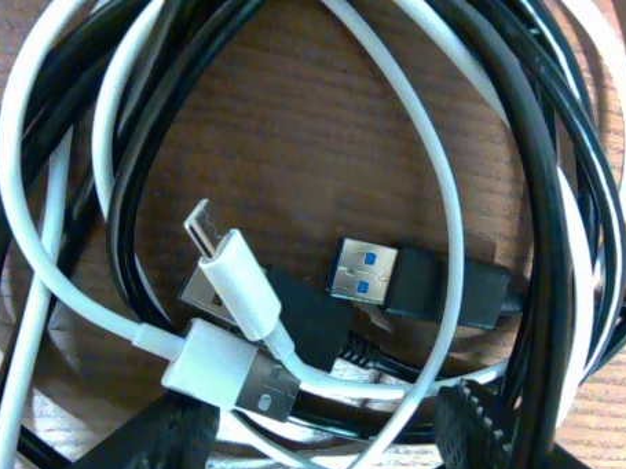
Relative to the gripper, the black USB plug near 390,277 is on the right.
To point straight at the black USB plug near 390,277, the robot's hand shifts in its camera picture up.
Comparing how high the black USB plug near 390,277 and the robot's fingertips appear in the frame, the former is higher.
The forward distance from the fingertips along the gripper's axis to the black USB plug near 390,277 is 0.011 m.
